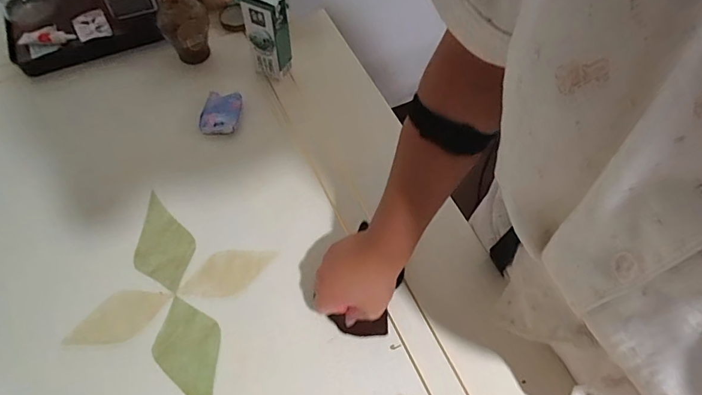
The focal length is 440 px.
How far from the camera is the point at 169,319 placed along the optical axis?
0.529 meters

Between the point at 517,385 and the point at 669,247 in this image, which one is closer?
the point at 669,247

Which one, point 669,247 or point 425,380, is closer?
point 669,247

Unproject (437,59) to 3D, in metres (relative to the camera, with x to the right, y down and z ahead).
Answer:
(0.073, -0.116, 0.376)

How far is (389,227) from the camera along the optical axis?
44.0cm

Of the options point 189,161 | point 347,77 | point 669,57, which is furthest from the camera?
point 347,77

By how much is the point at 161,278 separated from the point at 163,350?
9.5 centimetres

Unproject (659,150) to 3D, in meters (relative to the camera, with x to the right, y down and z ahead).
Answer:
(0.124, -0.019, 0.181)

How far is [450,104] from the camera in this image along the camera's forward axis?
0.371m

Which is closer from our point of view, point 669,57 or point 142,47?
point 669,57

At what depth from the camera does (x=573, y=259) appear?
0.252 m

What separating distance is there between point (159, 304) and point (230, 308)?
90mm

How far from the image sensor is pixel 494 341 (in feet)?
1.742

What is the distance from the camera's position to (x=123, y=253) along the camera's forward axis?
1.878ft

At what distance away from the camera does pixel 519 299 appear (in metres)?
0.419

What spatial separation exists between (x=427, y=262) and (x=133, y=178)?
0.438 m

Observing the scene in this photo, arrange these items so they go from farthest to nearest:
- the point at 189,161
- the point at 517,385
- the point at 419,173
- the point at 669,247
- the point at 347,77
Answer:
the point at 347,77 > the point at 189,161 > the point at 517,385 > the point at 419,173 > the point at 669,247

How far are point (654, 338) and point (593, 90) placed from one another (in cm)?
13.6

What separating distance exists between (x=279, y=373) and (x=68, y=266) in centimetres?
30.7

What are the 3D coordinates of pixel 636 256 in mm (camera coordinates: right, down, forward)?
(142, 30, 220)

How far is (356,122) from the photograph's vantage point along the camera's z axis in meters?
0.713

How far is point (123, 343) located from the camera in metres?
0.518

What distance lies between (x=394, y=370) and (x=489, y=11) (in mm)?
392
